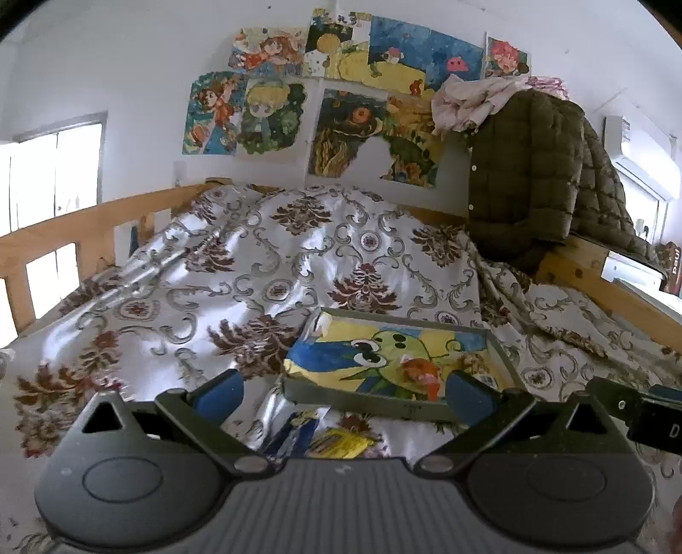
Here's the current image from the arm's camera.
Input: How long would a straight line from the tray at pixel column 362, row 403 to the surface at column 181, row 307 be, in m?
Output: 0.310 m.
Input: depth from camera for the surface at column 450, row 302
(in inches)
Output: 29.9 in.
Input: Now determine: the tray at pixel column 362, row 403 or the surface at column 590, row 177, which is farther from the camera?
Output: The surface at column 590, row 177.
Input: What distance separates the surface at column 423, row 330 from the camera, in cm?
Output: 61.8 cm.
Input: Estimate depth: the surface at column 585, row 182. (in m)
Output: 0.761 m.
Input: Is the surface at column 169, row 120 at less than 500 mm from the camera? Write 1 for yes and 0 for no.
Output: 0
